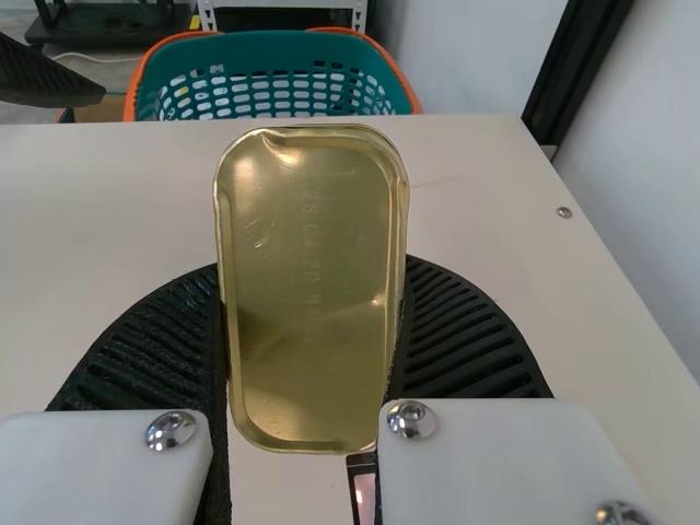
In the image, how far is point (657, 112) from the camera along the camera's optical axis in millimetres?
377

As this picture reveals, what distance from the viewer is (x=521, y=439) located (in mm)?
61

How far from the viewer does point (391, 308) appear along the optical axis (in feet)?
0.344

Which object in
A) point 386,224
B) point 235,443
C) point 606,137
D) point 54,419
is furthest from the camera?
point 606,137

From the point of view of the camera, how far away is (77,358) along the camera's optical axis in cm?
29.5

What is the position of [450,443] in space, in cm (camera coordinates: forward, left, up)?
(6.0, -1.4, -2.5)

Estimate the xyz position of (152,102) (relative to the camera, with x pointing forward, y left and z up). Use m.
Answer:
(0.591, 0.275, 0.222)

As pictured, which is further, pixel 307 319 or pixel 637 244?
pixel 637 244

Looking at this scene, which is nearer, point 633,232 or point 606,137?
point 633,232

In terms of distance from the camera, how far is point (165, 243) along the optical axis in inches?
14.23

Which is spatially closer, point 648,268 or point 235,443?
point 235,443

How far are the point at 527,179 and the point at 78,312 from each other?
1.402ft

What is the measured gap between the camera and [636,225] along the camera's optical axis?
403 mm

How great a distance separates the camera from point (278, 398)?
0.109 meters

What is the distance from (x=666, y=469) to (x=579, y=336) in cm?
9.9

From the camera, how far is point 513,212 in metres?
0.415

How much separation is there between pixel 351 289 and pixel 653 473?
0.282 m

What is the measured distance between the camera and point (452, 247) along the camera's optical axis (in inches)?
15.00

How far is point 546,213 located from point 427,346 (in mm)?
378

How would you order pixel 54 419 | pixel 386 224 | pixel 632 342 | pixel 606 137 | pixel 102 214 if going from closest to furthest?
pixel 54 419, pixel 386 224, pixel 632 342, pixel 102 214, pixel 606 137

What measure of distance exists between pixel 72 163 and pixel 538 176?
0.473 metres

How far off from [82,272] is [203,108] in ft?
1.349

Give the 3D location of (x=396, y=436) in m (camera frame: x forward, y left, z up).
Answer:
(0.060, -0.006, -0.025)
